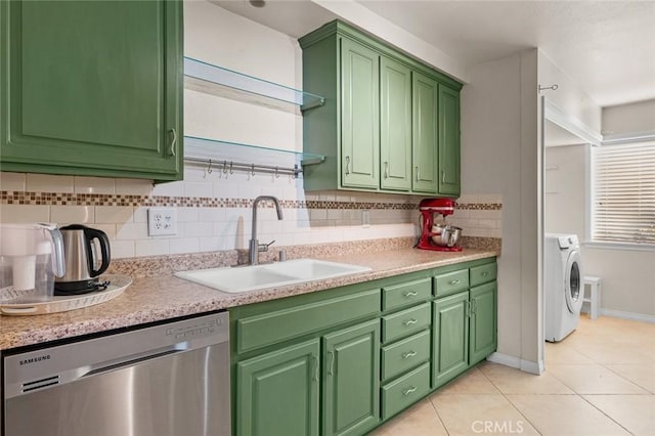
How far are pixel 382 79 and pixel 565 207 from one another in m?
3.34

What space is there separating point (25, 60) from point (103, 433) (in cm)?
115

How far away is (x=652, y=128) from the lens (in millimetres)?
3934

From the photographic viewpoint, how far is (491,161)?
294 centimetres

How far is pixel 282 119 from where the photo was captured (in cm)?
222

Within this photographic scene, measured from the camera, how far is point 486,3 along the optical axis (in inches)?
84.0

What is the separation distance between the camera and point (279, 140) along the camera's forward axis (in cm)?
221

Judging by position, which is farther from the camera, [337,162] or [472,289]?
[472,289]

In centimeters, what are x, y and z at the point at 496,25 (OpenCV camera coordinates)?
(110, -126, 238)

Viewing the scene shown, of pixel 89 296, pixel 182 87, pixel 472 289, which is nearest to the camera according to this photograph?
pixel 89 296

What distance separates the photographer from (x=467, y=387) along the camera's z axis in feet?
8.19

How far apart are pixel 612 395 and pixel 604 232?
8.21 feet

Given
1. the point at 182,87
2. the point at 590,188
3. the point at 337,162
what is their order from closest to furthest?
the point at 182,87 → the point at 337,162 → the point at 590,188

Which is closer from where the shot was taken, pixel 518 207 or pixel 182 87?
pixel 182 87

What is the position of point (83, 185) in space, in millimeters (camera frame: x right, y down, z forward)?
(-1002, -132, 1498)

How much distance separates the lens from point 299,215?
2301 mm

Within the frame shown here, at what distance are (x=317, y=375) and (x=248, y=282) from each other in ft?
1.99

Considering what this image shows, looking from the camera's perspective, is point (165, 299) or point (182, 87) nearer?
point (165, 299)

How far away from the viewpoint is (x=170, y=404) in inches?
45.9

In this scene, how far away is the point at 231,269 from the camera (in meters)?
1.85

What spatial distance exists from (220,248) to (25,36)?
1.13 meters

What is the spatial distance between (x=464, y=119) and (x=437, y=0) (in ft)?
4.02

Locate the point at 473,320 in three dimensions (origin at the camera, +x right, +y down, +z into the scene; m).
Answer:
(1.05, 0.74, 2.63)
